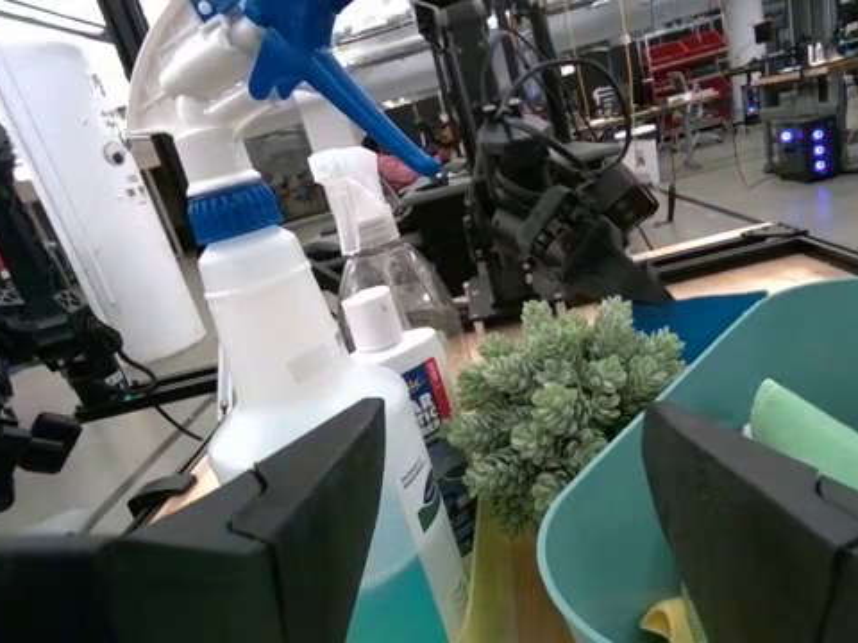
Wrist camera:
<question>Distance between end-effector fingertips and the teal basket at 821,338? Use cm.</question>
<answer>28.7 centimeters</answer>
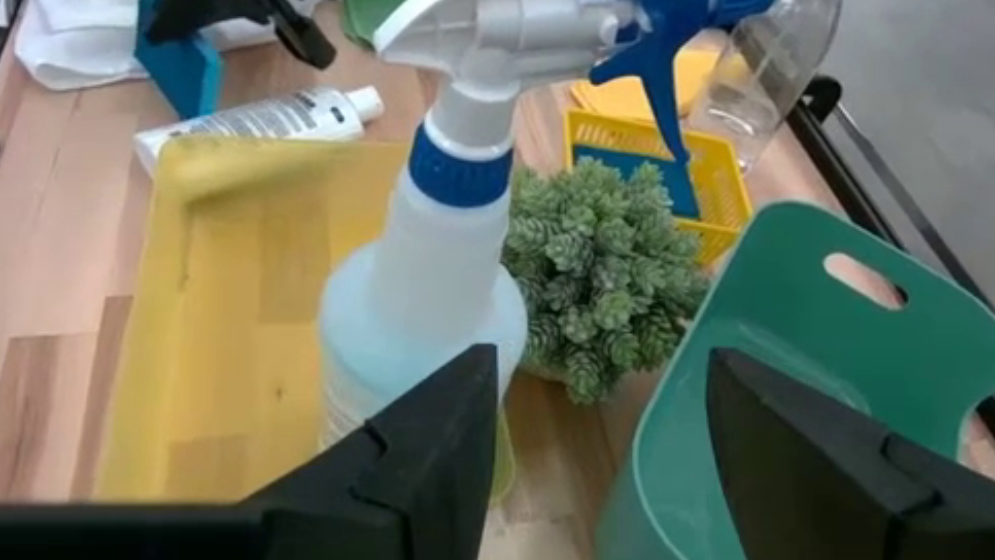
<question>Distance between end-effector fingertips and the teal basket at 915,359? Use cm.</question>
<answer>43.7 centimeters</answer>
